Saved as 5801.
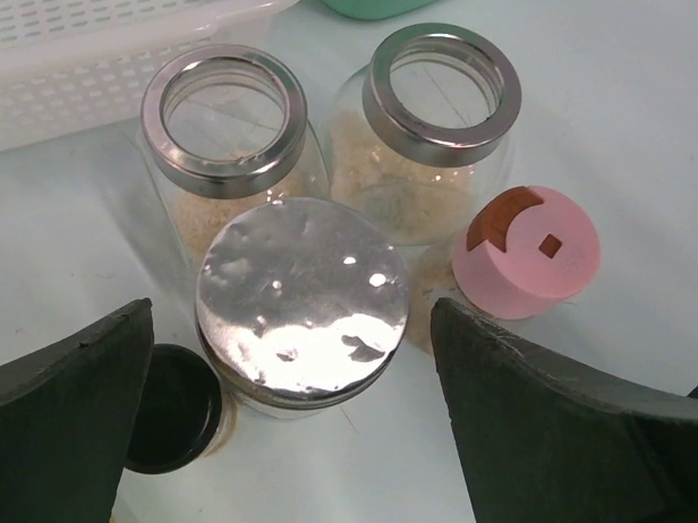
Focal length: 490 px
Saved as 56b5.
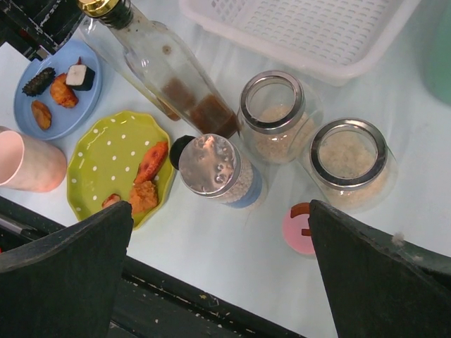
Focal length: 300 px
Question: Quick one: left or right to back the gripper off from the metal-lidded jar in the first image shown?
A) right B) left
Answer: A) right

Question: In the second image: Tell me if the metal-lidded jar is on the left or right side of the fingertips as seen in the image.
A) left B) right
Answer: B) right

